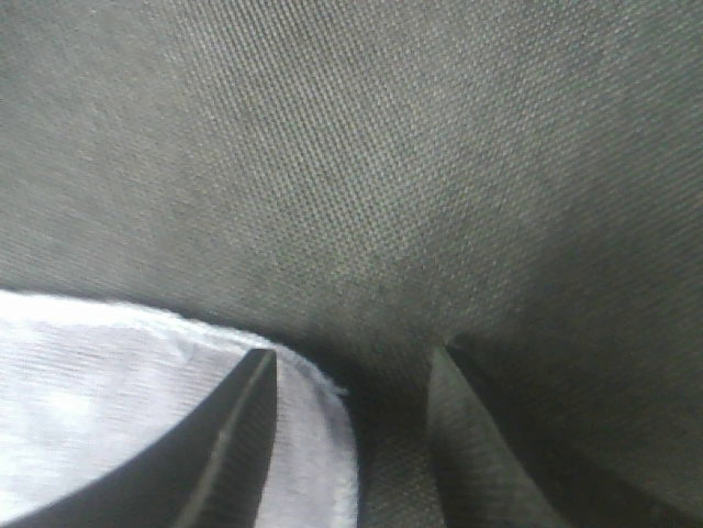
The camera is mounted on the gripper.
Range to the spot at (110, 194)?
Around 13.8 cm.
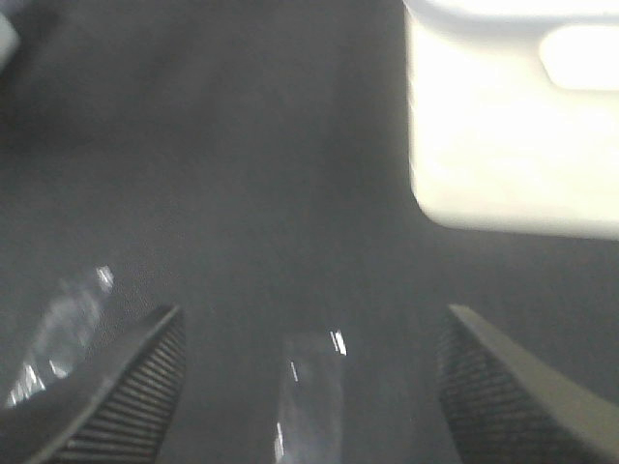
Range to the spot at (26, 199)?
Around 46.9 cm.
